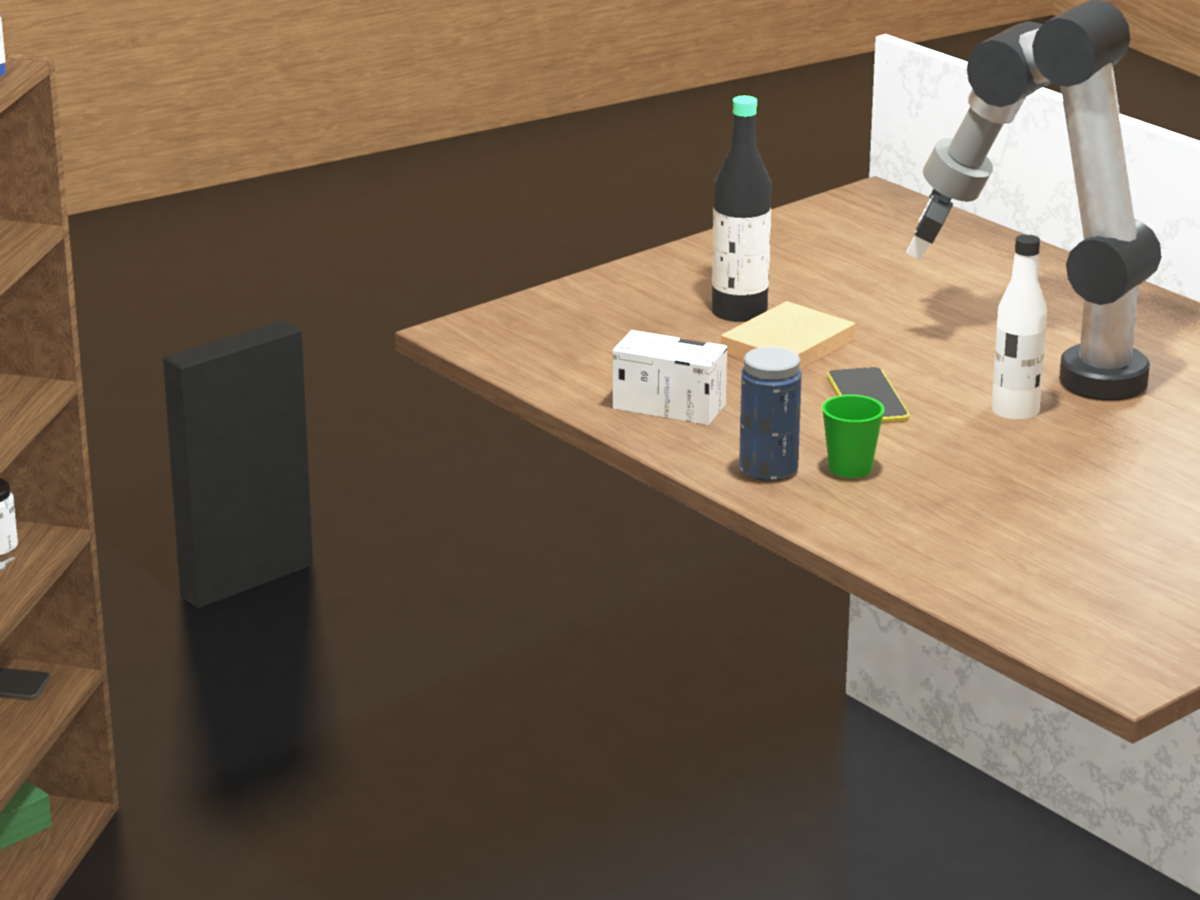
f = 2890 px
### How far would I have to move to get from the bottle located at (x=741, y=224) to the phone located at (x=870, y=388) in a straight line? I need it in metres.
0.31

### If I drew a straight line from the cup located at (x=851, y=433) to the box located at (x=791, y=333), how long would it be? I need it in metres.
0.38

### Estimate the camera's range to the phone located at (x=870, y=388). I need it in metres.
3.67

